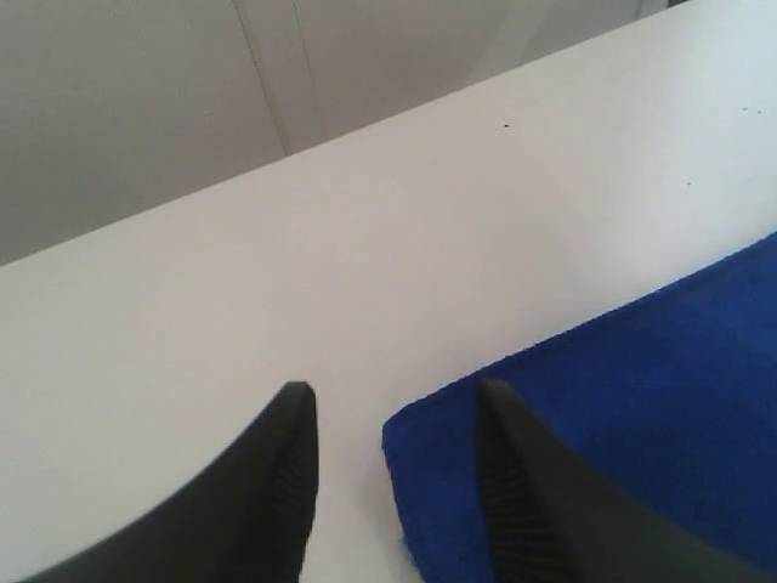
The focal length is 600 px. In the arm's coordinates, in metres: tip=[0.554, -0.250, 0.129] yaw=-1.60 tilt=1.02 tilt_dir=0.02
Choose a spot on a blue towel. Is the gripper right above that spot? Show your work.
Blue towel: pixel (657, 389)
Going straight down, the gripper lands at: (414, 547)
Gap right in the image ≈ 0.091 m
Gap up in the image ≈ 0.052 m
Image right, in the arm's axes = (cos(yaw), sin(yaw)) = (cos(-1.60), sin(-1.60)) = (-0.029, -1.000)
Image up, in the arm's axes = (-sin(yaw), cos(yaw)) = (1.000, -0.029)
Move = gap right * image right + gap up * image up = 0.091 * (-0.029, -1.000) + 0.052 * (1.000, -0.029) = (0.049, -0.093) m
New position = tip + move = (0.554, -0.250) + (0.049, -0.093) = (0.603, -0.343) m
Length of the move = sqrt(0.049^2 + (-0.093)^2) = 0.105 m
Lined up (within 0.02 m)? 0.105 >= 0.02, so no
